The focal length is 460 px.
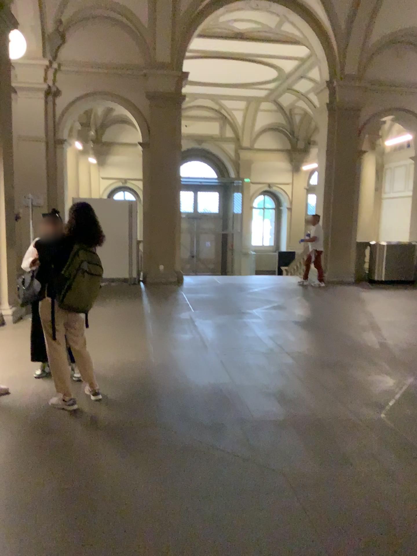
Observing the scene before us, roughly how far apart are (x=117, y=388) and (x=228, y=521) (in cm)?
199

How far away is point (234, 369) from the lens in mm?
4684

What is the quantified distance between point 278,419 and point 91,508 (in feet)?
5.29

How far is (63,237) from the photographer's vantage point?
339cm

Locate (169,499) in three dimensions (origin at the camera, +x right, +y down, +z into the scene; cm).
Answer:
(-22, 120, 249)

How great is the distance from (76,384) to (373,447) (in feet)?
8.11

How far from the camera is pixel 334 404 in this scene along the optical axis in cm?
385

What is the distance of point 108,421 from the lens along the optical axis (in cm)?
343

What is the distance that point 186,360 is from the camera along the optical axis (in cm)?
492

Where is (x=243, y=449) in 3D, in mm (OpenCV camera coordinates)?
(225, 1150, 3064)

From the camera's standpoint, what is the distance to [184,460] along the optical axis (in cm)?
290

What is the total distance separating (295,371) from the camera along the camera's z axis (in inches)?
183

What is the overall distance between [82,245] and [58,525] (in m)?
1.88

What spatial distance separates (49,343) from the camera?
3.54m

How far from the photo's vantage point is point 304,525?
91.0 inches

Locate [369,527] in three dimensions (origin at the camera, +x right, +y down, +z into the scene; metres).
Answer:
(0.80, 1.25, 2.30)
